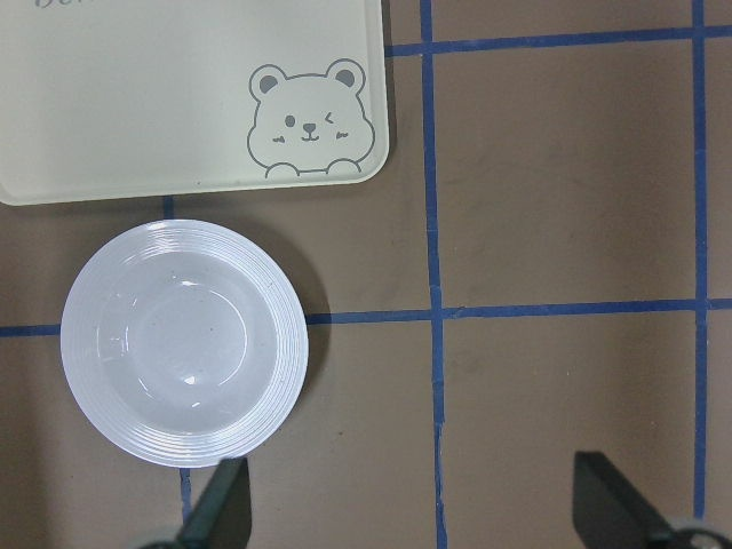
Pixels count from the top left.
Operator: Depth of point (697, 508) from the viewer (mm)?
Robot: Estimated at 493 mm.
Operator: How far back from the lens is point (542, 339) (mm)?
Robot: Maybe 489 mm.
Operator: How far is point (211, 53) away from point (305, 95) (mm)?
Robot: Straight line: 95 mm.
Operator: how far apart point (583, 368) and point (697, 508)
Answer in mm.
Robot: It's about 171 mm.
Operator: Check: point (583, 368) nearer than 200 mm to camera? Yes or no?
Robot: no
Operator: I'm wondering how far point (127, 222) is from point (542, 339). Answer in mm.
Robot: Just about 403 mm.
